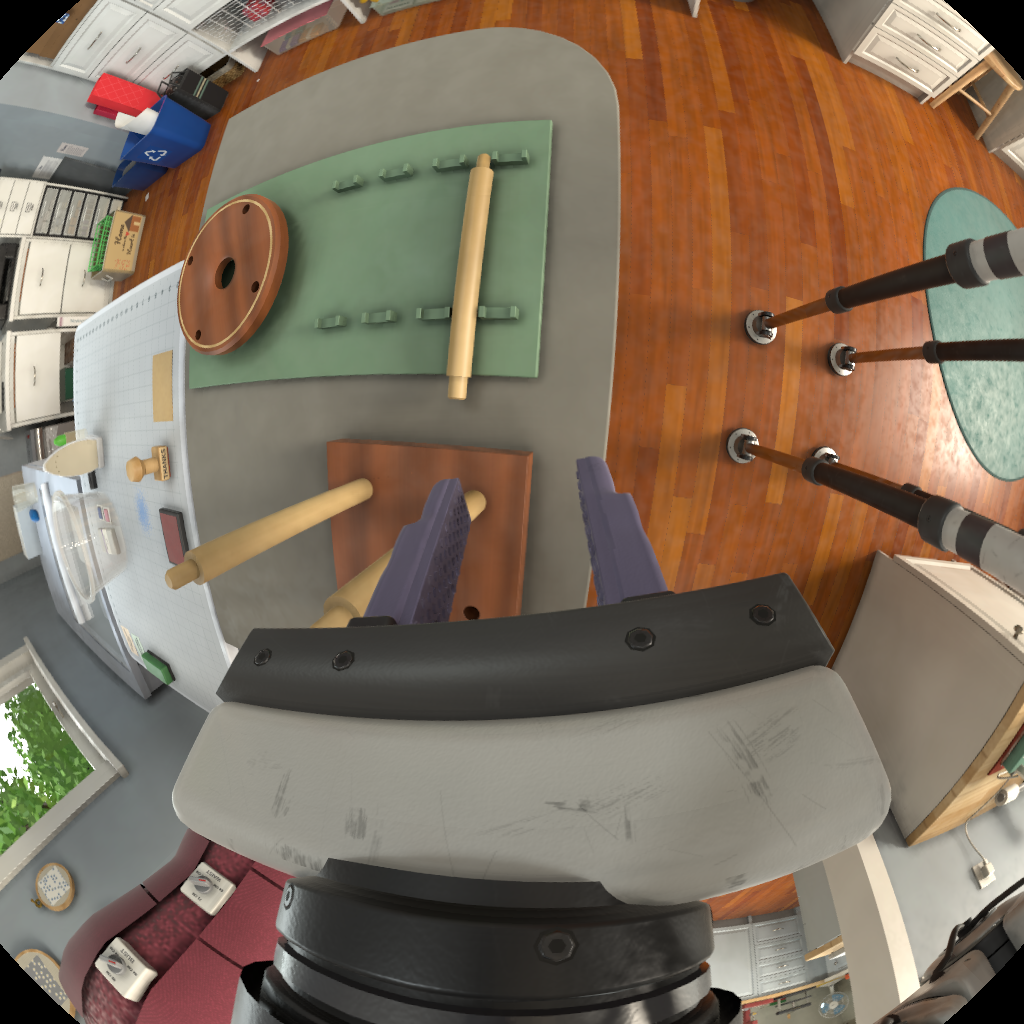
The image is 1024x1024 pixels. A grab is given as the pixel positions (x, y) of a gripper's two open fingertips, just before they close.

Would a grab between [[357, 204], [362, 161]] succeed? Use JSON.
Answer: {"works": true}

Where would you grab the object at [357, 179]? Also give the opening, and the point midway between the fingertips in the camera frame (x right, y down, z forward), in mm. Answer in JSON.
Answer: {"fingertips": [[329, 195], [372, 178]], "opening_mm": 55, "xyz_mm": [-169, -340, 302]}

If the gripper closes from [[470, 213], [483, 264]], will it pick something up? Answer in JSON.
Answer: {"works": false, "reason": "too_narrow"}

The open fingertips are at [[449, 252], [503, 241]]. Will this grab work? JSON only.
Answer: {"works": true}

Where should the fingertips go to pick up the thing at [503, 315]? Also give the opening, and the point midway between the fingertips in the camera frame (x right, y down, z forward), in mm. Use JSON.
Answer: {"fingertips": [[448, 275], [499, 262]], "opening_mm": 47, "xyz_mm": [-33, -212, 308]}

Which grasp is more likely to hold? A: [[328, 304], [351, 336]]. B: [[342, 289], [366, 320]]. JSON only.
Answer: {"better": "A", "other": "misses"}

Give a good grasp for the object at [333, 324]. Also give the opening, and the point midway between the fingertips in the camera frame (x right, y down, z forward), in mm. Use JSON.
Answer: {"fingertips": [[311, 323], [357, 324]], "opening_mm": 60, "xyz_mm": [-179, -189, 348]}

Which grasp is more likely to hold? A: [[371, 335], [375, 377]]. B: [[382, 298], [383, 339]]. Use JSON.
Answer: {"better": "B", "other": "misses"}

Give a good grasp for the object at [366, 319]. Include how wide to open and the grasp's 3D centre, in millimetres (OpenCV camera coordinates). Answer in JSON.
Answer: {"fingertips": [[381, 335], [382, 302]], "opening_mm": 32, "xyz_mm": [-123, -182, 338]}

